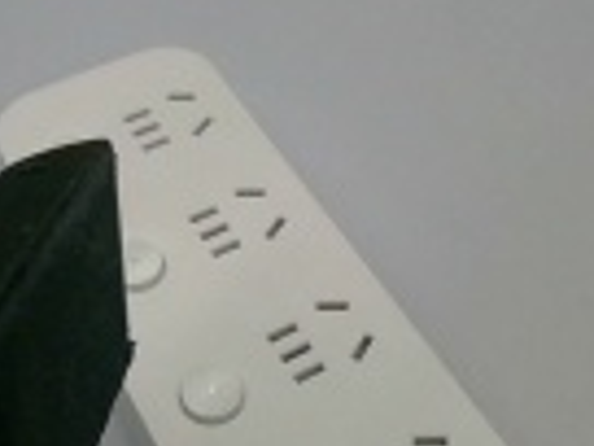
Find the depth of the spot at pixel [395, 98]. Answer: About 32.2 cm.
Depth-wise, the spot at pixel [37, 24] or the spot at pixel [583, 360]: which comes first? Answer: The spot at pixel [583, 360] is nearer the lens.
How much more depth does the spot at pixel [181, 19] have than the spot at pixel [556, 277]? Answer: By about 7.5 cm.
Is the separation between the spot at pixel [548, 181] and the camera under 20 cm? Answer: No.
